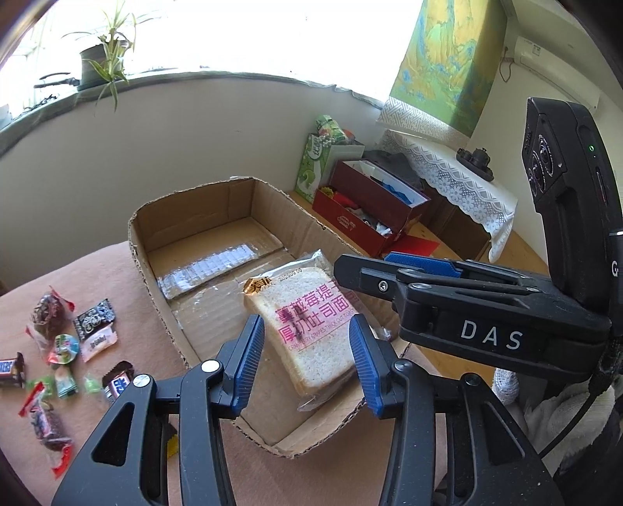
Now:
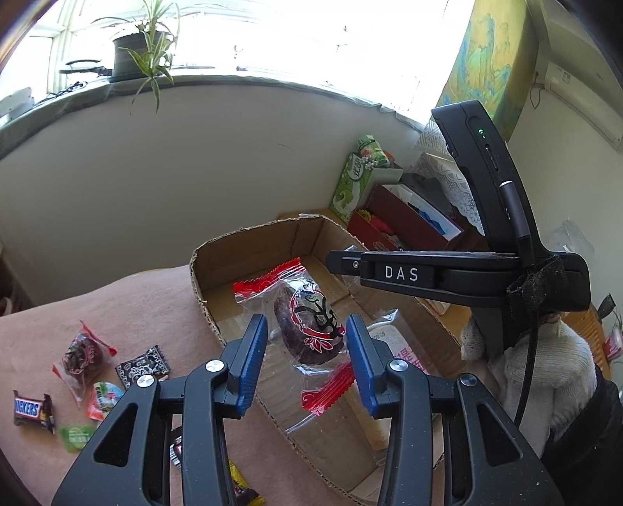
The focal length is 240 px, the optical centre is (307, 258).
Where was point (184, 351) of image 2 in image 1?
[128, 302]
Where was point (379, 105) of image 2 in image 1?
[333, 85]
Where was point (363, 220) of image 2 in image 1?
[327, 197]
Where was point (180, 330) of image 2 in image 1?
[127, 285]
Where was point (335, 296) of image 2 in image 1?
[267, 248]
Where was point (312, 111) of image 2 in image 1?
[266, 97]
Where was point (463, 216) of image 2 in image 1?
[433, 188]
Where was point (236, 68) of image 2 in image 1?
[200, 67]
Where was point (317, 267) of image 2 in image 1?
[253, 226]
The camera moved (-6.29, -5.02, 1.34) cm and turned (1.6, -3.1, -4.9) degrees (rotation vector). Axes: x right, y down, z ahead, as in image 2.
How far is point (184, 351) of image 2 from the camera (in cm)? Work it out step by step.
Same point in image 1: (128, 302)
Lens distortion: too large to triangulate
Depth by eye ≈ 18.8 cm
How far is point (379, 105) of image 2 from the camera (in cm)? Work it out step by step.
Same point in image 1: (333, 85)
Lens distortion: too large to triangulate
Depth by eye ≈ 66.2 cm
